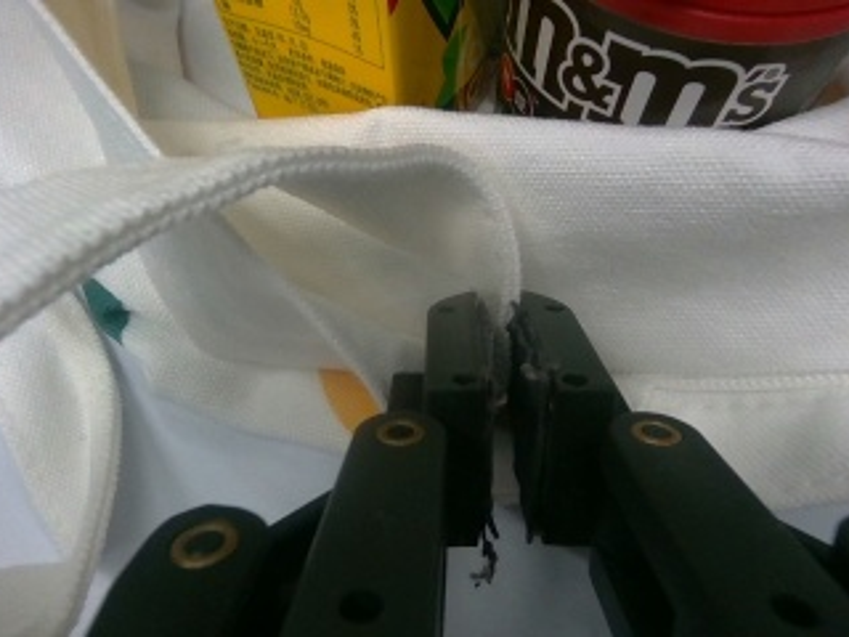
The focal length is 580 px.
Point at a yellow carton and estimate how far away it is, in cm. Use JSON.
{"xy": [338, 57], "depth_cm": 11.0}
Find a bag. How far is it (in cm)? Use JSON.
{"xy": [768, 258], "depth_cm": 10.4}
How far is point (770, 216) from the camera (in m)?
0.10
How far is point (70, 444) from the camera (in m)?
0.12
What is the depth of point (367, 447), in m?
0.07
